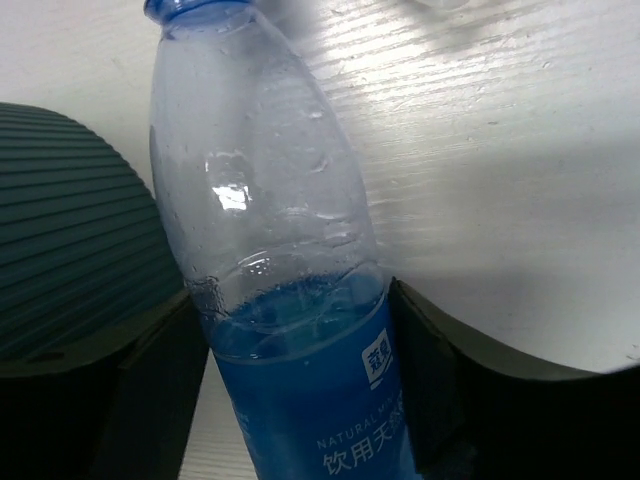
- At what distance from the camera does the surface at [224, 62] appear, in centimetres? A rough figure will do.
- 13 cm
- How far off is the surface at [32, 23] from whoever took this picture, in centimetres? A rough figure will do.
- 17 cm
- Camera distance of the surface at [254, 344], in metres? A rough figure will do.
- 0.11 m
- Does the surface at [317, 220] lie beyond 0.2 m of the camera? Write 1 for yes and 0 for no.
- 0
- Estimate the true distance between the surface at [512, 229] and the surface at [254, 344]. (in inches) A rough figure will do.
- 4 in
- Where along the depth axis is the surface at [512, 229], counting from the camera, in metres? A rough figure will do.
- 0.13 m
